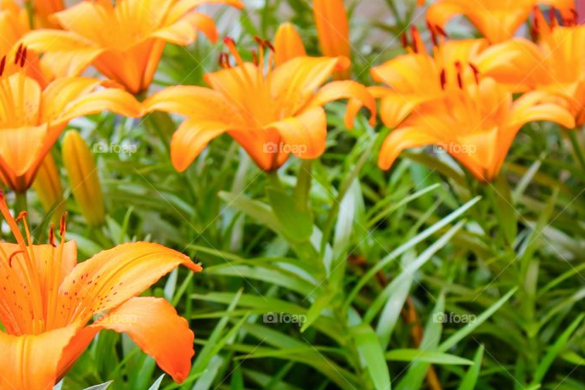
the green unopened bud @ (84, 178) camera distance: 946 mm
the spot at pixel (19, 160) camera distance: 838 mm
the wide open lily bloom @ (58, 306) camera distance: 687 mm
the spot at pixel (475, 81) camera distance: 937 mm
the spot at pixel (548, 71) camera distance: 962 mm
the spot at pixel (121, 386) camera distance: 934 mm
